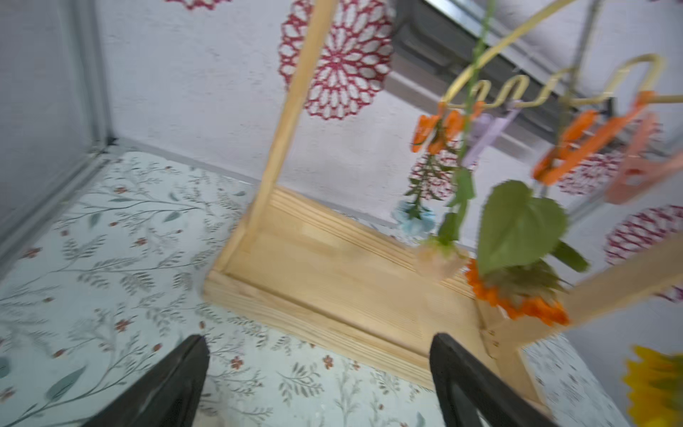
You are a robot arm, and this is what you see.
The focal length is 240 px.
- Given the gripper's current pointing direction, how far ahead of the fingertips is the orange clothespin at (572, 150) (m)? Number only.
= 0.116
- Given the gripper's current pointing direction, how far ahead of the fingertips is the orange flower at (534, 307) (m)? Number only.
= 0.101
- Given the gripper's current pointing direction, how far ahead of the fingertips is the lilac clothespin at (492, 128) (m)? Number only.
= 0.214
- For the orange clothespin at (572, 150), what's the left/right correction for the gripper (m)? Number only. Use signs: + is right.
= 0.186
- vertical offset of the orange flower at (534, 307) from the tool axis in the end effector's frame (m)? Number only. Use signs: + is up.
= -0.091
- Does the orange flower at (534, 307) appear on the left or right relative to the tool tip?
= right
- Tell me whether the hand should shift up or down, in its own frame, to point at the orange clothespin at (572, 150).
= up
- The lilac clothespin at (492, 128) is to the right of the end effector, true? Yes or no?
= yes
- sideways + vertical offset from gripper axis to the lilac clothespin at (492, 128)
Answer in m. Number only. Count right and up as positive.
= (0.187, 0.046)
